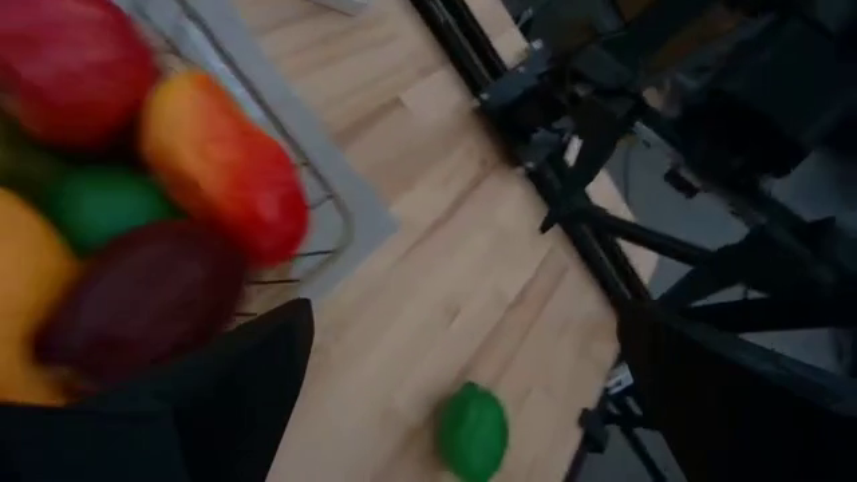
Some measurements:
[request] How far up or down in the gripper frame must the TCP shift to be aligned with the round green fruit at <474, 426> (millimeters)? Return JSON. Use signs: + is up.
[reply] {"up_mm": -235}
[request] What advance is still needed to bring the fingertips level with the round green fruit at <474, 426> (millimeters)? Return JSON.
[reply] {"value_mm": 218}
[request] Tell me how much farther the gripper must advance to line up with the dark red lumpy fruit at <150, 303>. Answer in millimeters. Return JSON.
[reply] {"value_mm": 60}
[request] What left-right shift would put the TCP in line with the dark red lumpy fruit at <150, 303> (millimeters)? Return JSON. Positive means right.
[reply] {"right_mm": -125}
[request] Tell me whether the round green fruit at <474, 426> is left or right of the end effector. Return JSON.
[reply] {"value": "right"}
